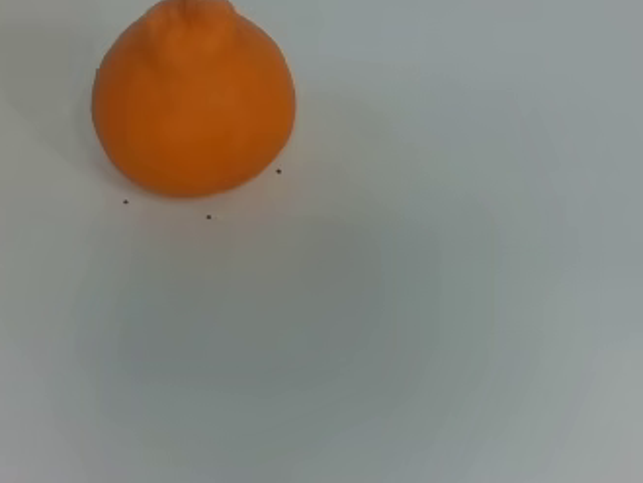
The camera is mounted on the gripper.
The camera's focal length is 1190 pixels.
How far apart are the orange at pixel (192, 90) and point (229, 81) in real space, point to point in centimeters?
1.6cm
is the orange at pixel (192, 90) further away than 20cm from cam
A. Yes
B. No
A
How far off is point (198, 204) from whoever took this picture?
A. 23.6cm
B. 49.4cm
B
How far does the camera sit from point (214, 67)?
A. 91.0cm
B. 23.5cm
C. 179.0cm
D. 46.2cm
D
What's the camera's distance to point (149, 114)?
A. 120.2cm
B. 74.6cm
C. 28.7cm
D. 46.2cm
D
If I'm looking through this camera, how far away is point (65, 315)?
A. 77.6cm
B. 131.9cm
C. 45.7cm
C
